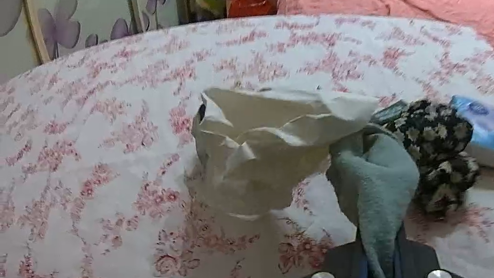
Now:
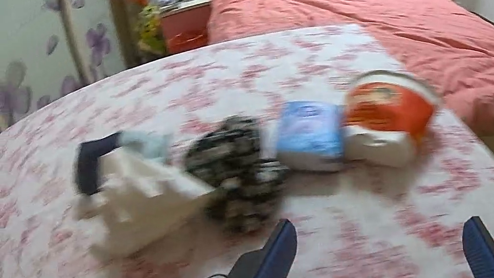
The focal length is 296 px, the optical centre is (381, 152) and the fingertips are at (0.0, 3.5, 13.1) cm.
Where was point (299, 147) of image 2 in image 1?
[486, 143]
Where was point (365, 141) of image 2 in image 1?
out of view
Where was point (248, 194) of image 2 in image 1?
[454, 179]
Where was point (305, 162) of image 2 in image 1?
[487, 158]
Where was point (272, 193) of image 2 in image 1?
[471, 182]
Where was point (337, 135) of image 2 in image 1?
out of view
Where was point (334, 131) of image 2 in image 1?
out of view
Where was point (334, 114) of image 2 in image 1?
out of view
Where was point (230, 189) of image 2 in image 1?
[446, 172]
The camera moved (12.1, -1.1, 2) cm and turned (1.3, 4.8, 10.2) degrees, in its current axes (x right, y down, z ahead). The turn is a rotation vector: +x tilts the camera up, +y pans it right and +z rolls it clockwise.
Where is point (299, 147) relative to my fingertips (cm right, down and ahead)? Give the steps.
Same point in image 1: (486, 143)
Lens distortion: small
Without the rotation = (486, 143) rotated by (-1.3, -4.8, -10.2) degrees = (456, 134)
Disparity in x = 456 - 299 = 157 px
Pixels from centre = 456 - 381 = 75 px
Depth = (focal length * move right - pixels from centre * move ahead) / disparity = (296 * 12.1 - 75 * 2) / 157 = (3581.6 - 150) / 157 = 3431.6 / 157 = 21.9 cm
Right of the camera: about -6.2 cm
Down from the camera: about -0.4 cm
Offset = (right, down, depth) - fingertips = (-6.2, -0.4, 21.9) - (0.0, 3.5, 13.1) = (-6.2, -3.9, 8.8) cm
Between the fingers? no
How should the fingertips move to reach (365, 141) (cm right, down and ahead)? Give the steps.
Same point in image 1: out of view, so can't triangulate
Estimated depth: about 22.3 cm
Right of the camera = (x - centre x) * depth / focal length = (365 - 381) * 22.3 / 296 = -1.2 cm
Down from the camera = (y - centre y) * depth / focal length = (141 - 152) * 22.3 / 296 = -0.8 cm
Offset = (right, down, depth) - fingertips = (-1.2, -0.8, 22.3) - (0.0, 3.5, 13.1) = (-1.2, -4.3, 9.2) cm
Between the fingers? no
